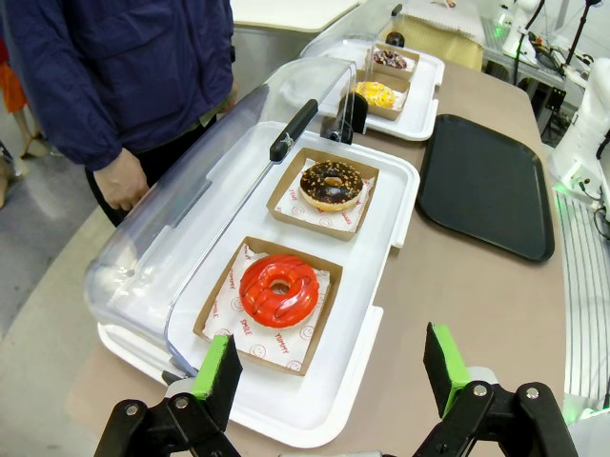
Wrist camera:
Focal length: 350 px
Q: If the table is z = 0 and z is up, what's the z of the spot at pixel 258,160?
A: 0.189 m
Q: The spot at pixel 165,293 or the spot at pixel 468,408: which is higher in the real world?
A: the spot at pixel 468,408
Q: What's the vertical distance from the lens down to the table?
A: 0.386 m
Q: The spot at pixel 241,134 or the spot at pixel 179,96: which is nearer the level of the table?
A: the spot at pixel 179,96
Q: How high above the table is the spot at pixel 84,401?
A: 0.000 m
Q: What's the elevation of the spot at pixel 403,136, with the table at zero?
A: 0.021 m
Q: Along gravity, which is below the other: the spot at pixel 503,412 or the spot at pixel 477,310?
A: the spot at pixel 477,310
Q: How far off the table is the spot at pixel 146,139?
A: 0.021 m
